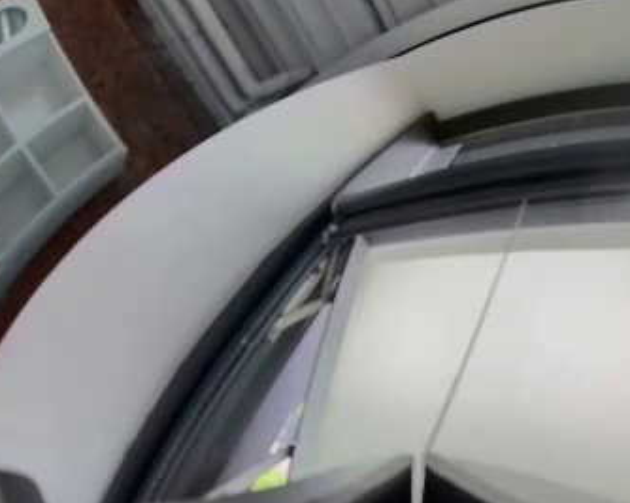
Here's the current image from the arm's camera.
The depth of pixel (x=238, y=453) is 0.456 m.
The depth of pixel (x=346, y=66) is 1.283 m.
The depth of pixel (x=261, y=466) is 0.449 m.
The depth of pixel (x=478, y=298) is 0.412 m.
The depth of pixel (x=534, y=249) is 0.379 m.
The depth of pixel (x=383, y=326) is 0.529 m.
